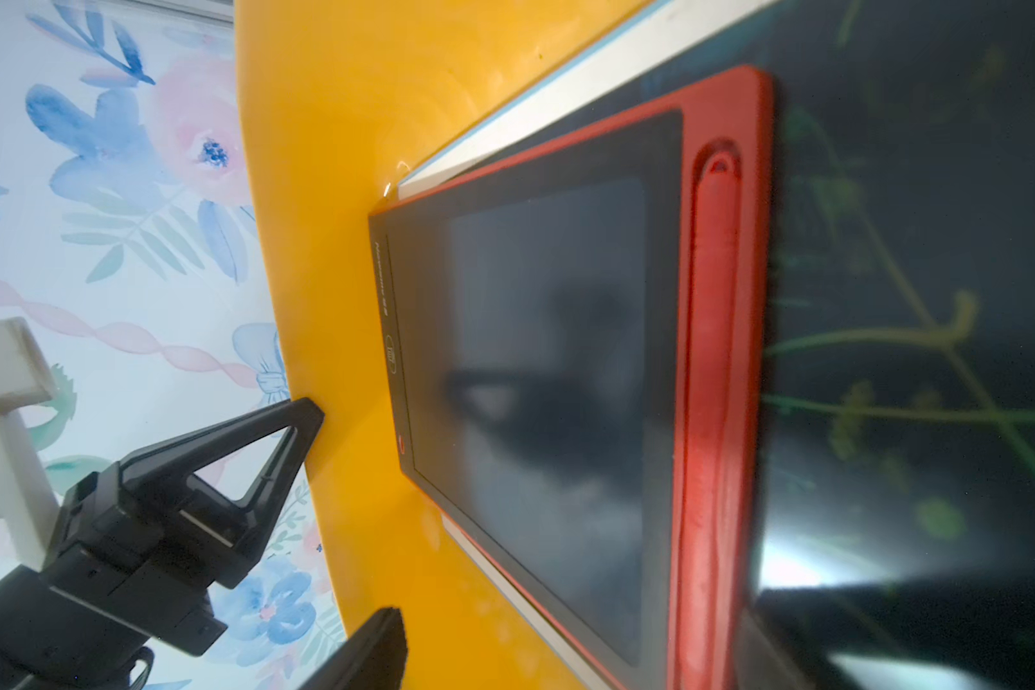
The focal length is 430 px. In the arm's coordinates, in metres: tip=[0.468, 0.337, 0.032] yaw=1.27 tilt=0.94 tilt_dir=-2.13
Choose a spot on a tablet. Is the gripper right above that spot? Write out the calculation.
Tablet: at (568, 274)
Where the gripper would land: (653, 586)
Error right in the image ≈ -0.031 m
Error up in the image ≈ 0.070 m
Image right, in the arm's axes = (cos(yaw), sin(yaw)) = (cos(1.27), sin(1.27)) = (0.296, 0.955)
Image up, in the arm's axes = (-sin(yaw), cos(yaw)) = (-0.955, 0.296)
Move = error right × image right + error up × image up = -0.031 × (0.296, 0.955) + 0.070 × (-0.955, 0.296) = (-0.076, -0.009) m
Goal = tip + move = (0.468, 0.337) + (-0.076, -0.009) = (0.392, 0.328) m
Length of the move = √((-0.076)² + (-0.009)²) = 0.077 m
Lined up (within 0.02 m)? 0.077 ≥ 0.02, so no
